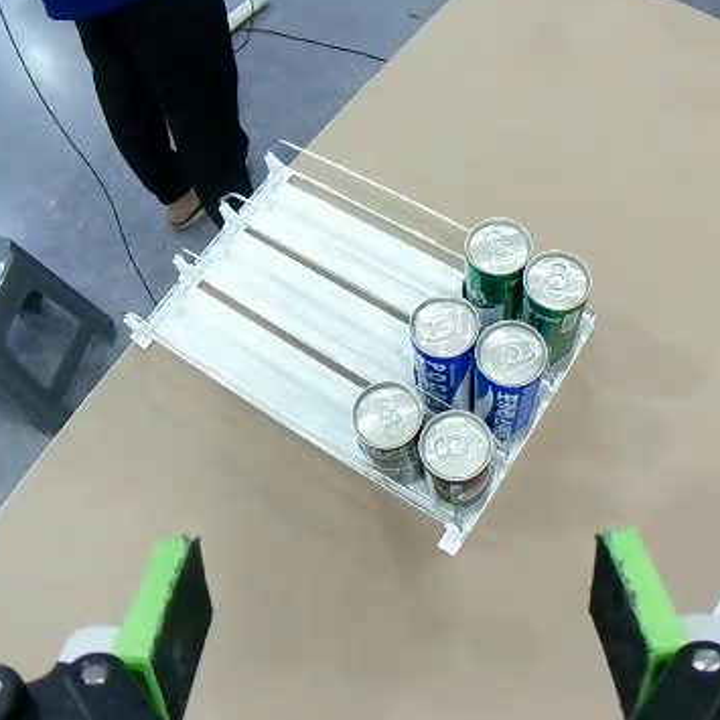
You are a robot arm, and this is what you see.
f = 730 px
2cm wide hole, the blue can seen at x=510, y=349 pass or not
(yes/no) no
